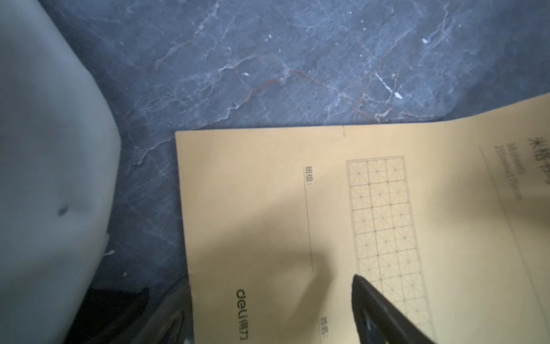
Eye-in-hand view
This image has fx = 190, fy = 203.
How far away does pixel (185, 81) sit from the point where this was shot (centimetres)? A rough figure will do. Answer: about 10 centimetres
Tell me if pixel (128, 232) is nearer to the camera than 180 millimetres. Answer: yes
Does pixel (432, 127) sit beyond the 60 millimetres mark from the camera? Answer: yes
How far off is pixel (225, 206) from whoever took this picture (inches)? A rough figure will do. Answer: about 4 inches
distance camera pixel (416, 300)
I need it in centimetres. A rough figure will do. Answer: about 12 centimetres
